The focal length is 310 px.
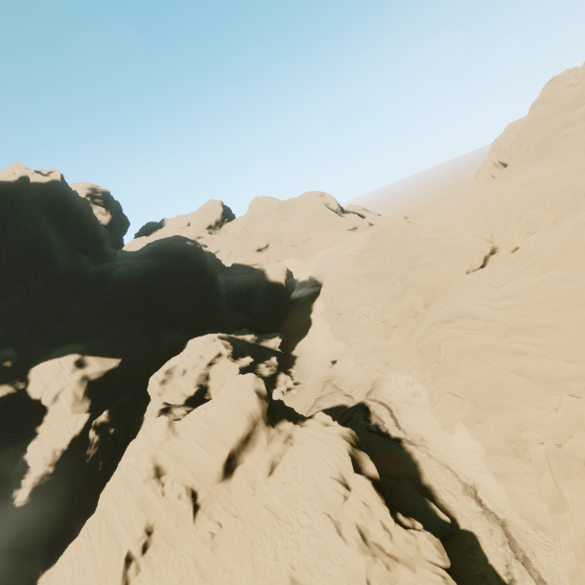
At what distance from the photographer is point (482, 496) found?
21.6m

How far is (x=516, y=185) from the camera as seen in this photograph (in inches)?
1176

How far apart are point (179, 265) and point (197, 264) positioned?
3.17m

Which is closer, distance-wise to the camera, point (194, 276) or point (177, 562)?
point (177, 562)

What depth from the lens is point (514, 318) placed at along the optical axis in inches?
905

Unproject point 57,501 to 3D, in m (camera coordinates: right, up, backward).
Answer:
(-26.78, -23.74, -35.41)

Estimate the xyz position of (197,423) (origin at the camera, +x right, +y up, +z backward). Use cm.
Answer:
(-758, -1042, -2464)

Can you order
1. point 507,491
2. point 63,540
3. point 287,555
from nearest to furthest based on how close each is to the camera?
point 287,555 → point 507,491 → point 63,540

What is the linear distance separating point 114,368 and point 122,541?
27814mm

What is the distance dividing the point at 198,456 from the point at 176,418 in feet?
67.8

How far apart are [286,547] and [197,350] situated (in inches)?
1206

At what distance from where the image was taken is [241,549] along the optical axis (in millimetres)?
17781

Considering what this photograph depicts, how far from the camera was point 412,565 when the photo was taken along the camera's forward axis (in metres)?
16.2

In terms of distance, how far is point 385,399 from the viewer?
34757 millimetres

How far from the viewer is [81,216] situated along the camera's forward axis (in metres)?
56.7

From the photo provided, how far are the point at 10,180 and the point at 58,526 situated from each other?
46.1 meters

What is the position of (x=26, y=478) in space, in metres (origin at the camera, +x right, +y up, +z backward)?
(-28.73, -20.04, -33.56)

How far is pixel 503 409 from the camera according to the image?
862 inches

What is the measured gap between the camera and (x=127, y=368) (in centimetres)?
4379

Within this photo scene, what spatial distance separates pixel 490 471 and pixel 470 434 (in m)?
3.05

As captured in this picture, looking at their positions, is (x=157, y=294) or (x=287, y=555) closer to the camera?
(x=287, y=555)

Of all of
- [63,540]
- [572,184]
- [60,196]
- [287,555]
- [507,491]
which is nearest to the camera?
[287,555]

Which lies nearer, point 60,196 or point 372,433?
point 372,433
